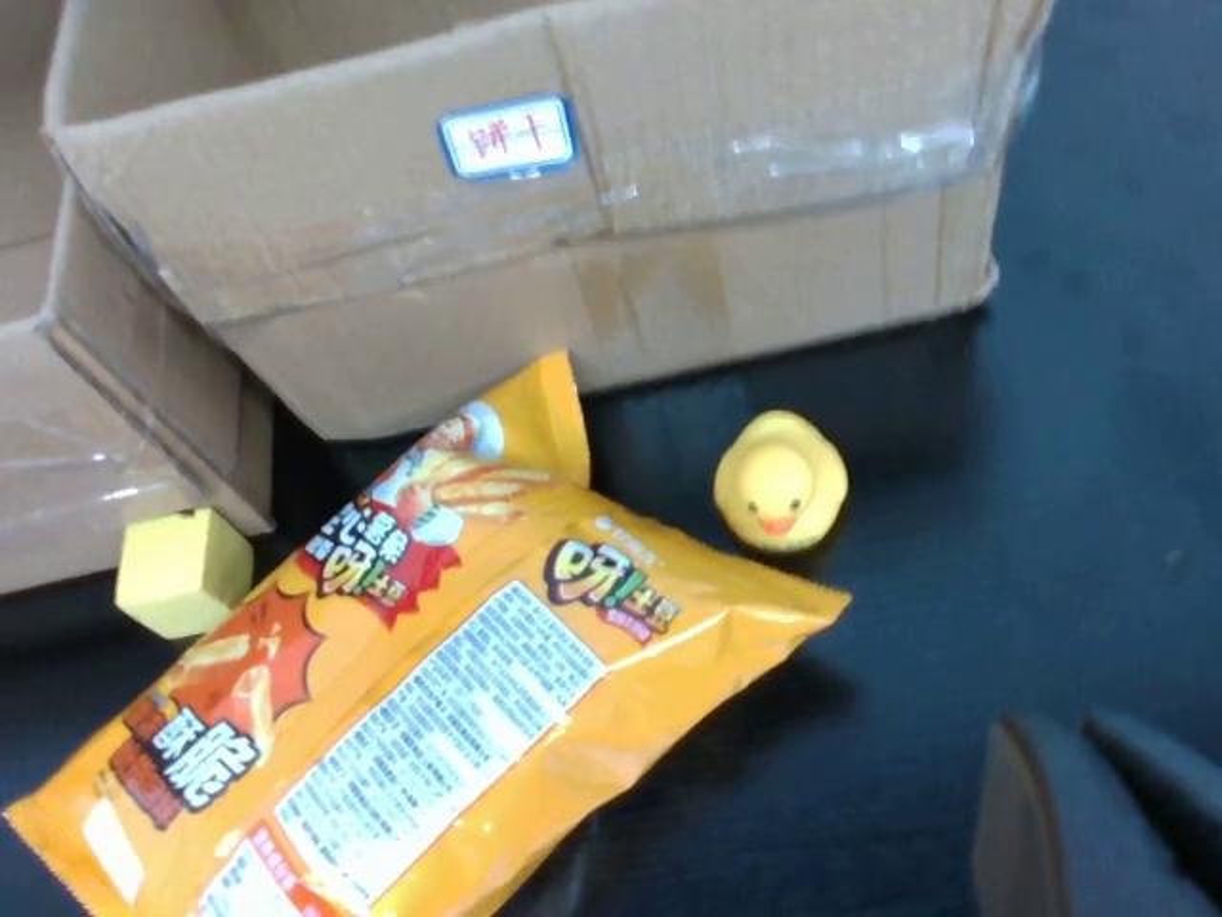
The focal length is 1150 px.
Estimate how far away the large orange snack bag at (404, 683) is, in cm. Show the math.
True size ≈ 13.2 cm
Edge pixels: (294, 557), (550, 850)
Size in the image = √((550 - 294)² + (850 - 557)²) = 389 px
Depth = focal length × true size / size in the image = 1150 × 13.2 / 389 = 39.0 cm
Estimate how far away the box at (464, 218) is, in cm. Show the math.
True size ≈ 29.5 cm
Edge pixels: (100, 218), (991, 218)
Size in the image = 991 - 100 = 891 px
Depth = focal length × true size / size in the image = 1150 × 29.5 / 891 = 38.1 cm
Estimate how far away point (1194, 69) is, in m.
0.505
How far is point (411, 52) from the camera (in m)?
0.318
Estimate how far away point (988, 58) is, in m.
0.334
